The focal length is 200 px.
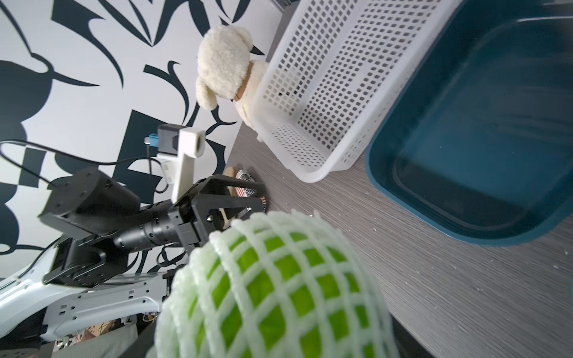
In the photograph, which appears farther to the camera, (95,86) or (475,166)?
(95,86)

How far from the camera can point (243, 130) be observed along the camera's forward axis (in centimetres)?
67.8

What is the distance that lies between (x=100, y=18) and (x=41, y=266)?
0.499m

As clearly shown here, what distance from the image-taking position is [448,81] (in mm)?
259

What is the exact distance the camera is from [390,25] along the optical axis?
13.37 inches

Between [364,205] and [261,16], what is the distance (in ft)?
2.037

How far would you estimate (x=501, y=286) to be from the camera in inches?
8.01

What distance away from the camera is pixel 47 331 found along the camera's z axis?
35.1 centimetres

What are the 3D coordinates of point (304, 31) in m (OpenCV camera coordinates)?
(0.054, -0.264, 0.381)

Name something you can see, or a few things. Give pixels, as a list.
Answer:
- custard apple (278, 278)
- white diamond-mesh foam net (223, 248)

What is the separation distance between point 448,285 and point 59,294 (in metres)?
0.553

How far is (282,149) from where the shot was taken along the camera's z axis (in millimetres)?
332

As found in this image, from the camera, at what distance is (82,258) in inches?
9.95

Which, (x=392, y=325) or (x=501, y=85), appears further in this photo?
(x=501, y=85)

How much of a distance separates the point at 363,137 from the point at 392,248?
5.97 inches

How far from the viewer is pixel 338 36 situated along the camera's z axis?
1.303 feet

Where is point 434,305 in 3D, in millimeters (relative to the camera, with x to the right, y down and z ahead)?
(189, 138, 238)

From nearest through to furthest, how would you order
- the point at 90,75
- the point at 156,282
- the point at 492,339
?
1. the point at 492,339
2. the point at 156,282
3. the point at 90,75
